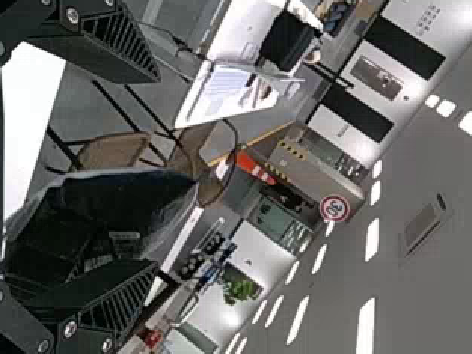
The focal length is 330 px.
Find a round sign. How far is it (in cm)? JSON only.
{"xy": [334, 207], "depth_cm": 527.5}
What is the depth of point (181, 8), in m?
1.876
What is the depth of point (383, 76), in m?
8.775
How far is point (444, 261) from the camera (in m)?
3.107
